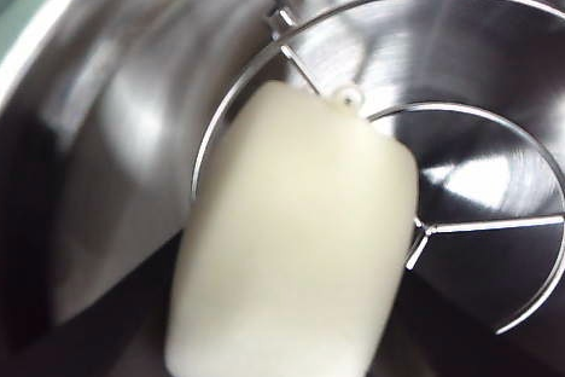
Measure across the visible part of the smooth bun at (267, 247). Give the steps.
Physical span: about 3.4 cm
Endpoints: (188, 223), (398, 288)
Span in the image = sqrt((398 - 188)^2 + (288 - 223)^2) = 220 px
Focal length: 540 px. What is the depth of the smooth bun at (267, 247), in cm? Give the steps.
Depth = focal length * physical span / span in the image = 540 * 3.4 / 220 = 8.3 cm
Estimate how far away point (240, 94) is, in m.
0.14
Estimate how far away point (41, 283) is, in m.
0.12
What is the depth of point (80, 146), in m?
0.12
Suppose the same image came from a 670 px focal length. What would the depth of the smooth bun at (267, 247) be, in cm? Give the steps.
Depth = focal length * physical span / span in the image = 670 * 3.4 / 220 = 10.4 cm
